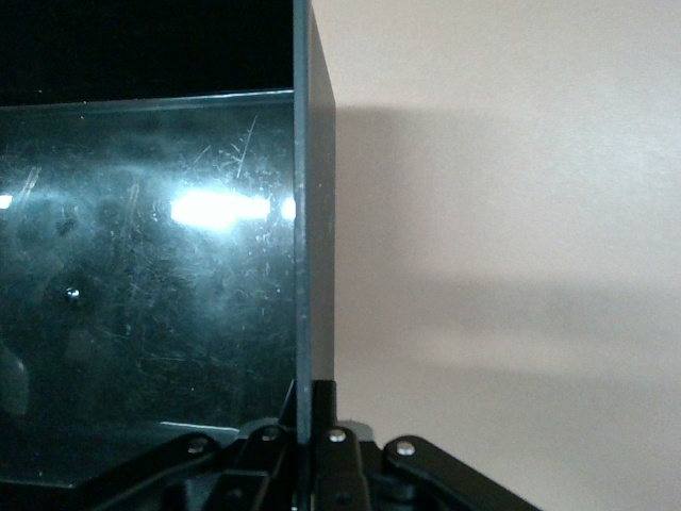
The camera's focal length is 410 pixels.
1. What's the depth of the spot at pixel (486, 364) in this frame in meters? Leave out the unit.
0.250
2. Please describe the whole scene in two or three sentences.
A dark, box-like container with a reflective interior occupies the left side of the view, and bright light is reflected from its surface. Its upright side separates it from a plain pale surface on the right, across which soft shadows fall. Black gripper fingers with visible metal fasteners extend into view along the bottom edge.
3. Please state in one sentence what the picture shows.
The picture shows the black fingers of a gripper positioned at the upright side of a dark, glossy container, beside a plain pale surface.
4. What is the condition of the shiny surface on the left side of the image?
Scratched and scuffed
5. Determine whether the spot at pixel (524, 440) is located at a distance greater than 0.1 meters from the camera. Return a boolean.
true
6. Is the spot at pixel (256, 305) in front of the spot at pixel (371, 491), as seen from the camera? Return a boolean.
false
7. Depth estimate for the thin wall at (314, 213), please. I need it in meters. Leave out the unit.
0.129
